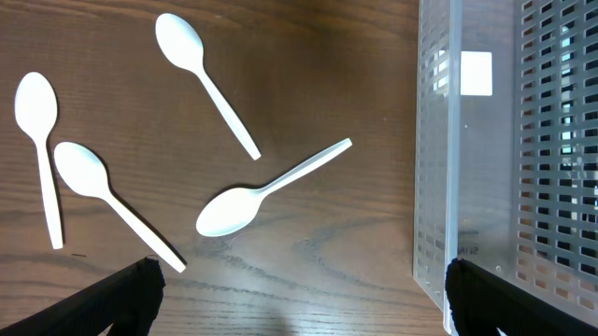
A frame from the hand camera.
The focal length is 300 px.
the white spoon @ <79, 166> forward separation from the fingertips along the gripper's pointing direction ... 18.7 cm
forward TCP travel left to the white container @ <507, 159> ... 21.5 cm
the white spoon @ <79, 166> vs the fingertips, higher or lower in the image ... higher
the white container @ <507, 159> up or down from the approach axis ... down
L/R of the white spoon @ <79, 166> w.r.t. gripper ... left
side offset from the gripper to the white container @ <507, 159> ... right 21.4 cm
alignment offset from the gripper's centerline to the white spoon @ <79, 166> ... left 21.2 cm, down 5.3 cm
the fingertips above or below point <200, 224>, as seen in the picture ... below
